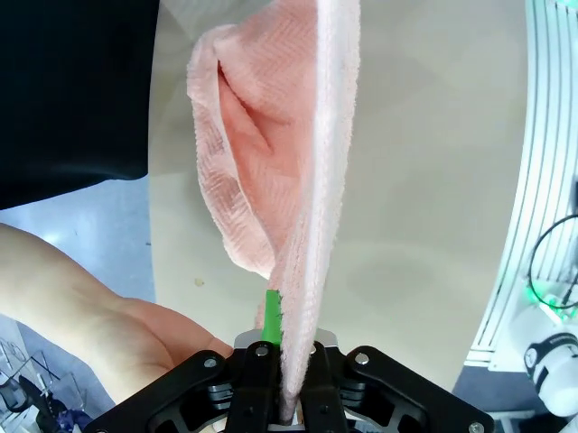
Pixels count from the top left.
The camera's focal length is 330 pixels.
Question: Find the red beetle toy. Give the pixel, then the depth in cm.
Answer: This photo doesn't show any red beetle toy.

Question: Give the pixel coordinates of the towel.
Answer: [272, 161]

Question: I need to know which is nearer the camera, the spot at pixel [52, 345] or the spot at pixel [104, 230].
Answer: The spot at pixel [104, 230]

Question: What's the distance to the spot at pixel [537, 321] from the camera position?
Answer: 50.9 cm

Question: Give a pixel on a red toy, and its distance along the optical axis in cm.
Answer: I can't spot any red toy.

